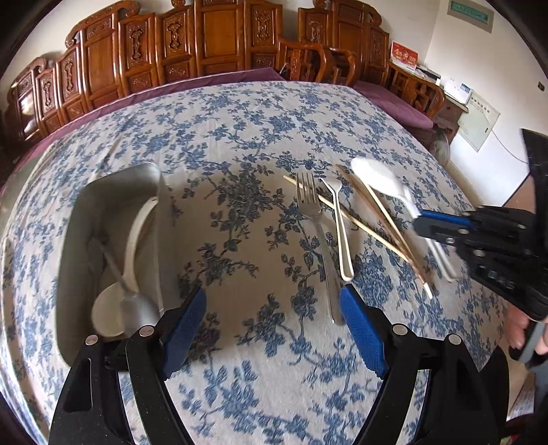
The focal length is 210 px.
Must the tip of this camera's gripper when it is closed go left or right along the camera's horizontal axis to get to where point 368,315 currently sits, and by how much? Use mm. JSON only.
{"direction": "right", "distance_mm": 44}

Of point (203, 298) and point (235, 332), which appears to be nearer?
point (203, 298)

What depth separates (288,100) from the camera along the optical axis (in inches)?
16.92

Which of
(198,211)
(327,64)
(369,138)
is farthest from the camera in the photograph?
(327,64)

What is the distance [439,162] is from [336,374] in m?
1.826

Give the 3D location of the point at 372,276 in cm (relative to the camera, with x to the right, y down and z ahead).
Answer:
(10.5, 4.6, 20.5)

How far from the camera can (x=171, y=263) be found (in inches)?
6.86

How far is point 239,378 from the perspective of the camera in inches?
5.66

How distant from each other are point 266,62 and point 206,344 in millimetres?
1299

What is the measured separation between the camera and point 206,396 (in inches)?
5.15

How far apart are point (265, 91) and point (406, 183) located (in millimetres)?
401

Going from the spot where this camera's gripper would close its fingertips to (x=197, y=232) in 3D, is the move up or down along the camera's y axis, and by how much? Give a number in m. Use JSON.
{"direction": "up", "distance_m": 0.035}

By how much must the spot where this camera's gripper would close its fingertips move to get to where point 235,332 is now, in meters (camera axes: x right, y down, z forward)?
(-0.033, 0.051, 0.036)

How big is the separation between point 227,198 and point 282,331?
0.161 metres

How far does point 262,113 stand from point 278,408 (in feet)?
1.514

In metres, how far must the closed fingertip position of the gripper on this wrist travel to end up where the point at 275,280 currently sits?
0.066

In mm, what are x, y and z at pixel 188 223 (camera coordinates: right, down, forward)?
(-95, -11, 222)

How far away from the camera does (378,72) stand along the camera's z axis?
40.39 inches

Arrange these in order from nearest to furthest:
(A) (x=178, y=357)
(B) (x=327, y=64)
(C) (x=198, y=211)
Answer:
(A) (x=178, y=357), (C) (x=198, y=211), (B) (x=327, y=64)

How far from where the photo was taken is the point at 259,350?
159 millimetres

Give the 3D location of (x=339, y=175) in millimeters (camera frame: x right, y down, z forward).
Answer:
(95, -84, 286)

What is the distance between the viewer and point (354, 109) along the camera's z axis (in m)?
0.450

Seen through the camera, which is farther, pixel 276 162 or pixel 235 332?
pixel 276 162

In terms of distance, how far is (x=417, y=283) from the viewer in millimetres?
202

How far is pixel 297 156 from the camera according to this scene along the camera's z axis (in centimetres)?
30.0

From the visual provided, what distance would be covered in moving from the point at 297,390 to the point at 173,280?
0.144 meters

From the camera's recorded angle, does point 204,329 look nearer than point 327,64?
Yes
